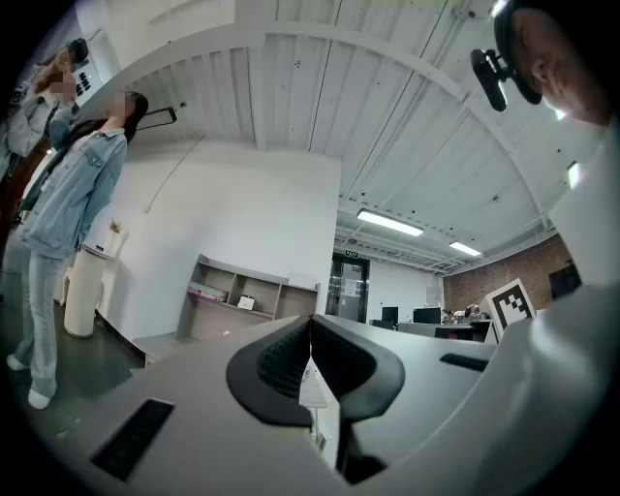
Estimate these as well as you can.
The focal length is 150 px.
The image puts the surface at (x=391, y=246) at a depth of eleven feet.
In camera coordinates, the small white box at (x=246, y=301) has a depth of three feet.
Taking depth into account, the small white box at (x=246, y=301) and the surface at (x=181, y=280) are two feet apart.
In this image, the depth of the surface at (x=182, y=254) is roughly three feet.
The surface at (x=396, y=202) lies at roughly seven feet from the camera.
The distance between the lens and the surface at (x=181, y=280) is three feet.
